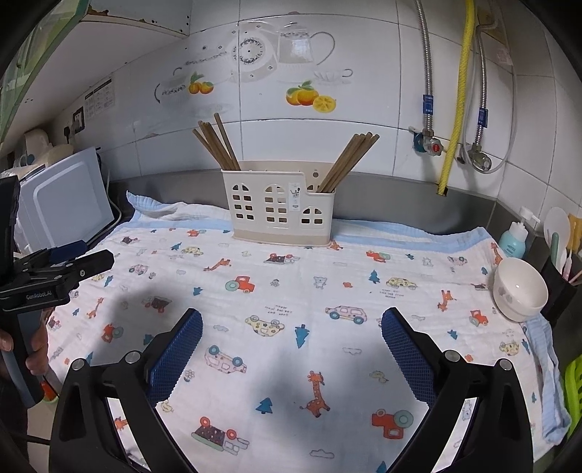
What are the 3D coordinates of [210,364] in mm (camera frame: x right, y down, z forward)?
(-92, 135, 221)

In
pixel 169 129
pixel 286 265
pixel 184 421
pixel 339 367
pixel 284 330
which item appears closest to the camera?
pixel 184 421

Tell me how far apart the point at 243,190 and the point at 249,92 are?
0.222 metres

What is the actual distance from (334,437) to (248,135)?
524mm

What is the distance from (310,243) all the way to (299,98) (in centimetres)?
29.3

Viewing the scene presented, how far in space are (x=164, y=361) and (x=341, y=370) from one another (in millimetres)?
203

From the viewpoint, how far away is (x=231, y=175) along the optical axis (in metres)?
0.358

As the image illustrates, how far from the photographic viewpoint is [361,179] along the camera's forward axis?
436 millimetres

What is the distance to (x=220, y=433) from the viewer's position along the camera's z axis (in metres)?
0.153

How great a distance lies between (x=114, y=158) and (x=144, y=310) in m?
0.541

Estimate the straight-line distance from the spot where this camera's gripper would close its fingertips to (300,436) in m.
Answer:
0.145

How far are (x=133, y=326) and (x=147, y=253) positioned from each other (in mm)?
190

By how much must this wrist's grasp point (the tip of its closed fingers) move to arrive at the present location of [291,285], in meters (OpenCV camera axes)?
(0.001, 0.020, 0.200)

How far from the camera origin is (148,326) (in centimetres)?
25.6

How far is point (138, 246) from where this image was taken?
421 millimetres

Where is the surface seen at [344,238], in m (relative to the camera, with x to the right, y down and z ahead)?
(0.107, -0.018, 0.435)

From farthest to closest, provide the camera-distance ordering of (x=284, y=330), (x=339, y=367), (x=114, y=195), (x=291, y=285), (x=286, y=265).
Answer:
(x=114, y=195), (x=286, y=265), (x=291, y=285), (x=284, y=330), (x=339, y=367)

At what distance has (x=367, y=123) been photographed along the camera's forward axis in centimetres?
38.3

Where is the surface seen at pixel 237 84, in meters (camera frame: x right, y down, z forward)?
(-0.110, -0.342, 0.369)

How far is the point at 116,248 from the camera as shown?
16.21 inches

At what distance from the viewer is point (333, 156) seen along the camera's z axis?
0.436 metres

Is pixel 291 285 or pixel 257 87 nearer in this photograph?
pixel 291 285

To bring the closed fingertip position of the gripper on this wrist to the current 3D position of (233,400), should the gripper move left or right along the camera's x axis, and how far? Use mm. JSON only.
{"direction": "left", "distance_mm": 60}

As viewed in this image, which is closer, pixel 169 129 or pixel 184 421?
pixel 184 421

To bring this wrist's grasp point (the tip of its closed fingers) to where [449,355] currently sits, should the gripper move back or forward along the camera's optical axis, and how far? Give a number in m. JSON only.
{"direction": "back", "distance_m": 0.067}

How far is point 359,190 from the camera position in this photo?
447 millimetres

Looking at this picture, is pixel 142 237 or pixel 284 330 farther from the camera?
pixel 142 237
